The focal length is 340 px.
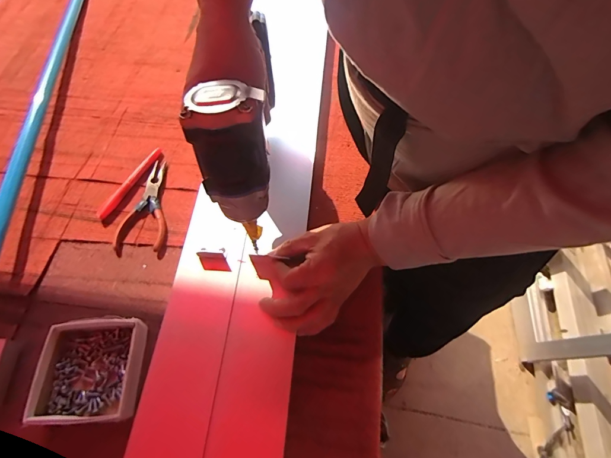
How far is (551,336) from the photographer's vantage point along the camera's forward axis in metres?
1.019

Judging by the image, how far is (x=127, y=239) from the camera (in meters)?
0.458

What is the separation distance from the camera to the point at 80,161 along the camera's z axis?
516mm

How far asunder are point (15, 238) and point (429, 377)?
1030 millimetres

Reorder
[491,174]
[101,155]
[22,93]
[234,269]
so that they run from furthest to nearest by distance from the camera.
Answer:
[22,93], [101,155], [234,269], [491,174]

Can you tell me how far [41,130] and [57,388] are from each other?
395 millimetres

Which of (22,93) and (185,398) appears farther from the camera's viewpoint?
(22,93)

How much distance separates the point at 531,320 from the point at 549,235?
100.8 cm

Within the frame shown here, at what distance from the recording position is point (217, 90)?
26.8 centimetres

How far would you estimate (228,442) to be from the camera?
333 millimetres

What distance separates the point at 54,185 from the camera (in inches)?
19.49

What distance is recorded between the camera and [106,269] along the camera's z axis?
0.442m

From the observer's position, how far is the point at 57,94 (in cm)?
57.6

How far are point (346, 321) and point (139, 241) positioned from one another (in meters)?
0.296

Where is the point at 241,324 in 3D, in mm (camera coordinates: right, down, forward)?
(-72, 109, 382)

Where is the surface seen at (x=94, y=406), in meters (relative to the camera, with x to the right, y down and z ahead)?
(-0.230, 0.193, 0.368)

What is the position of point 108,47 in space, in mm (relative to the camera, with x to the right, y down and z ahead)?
(-369, -341, 633)

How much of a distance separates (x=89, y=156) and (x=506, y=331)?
118.6cm

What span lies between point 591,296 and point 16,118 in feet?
4.907

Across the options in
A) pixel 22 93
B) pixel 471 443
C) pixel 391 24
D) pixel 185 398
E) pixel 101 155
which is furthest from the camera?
pixel 471 443

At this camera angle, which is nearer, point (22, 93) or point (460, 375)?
point (22, 93)

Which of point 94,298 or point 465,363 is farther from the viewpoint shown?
point 465,363

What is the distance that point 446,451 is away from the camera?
0.934 metres
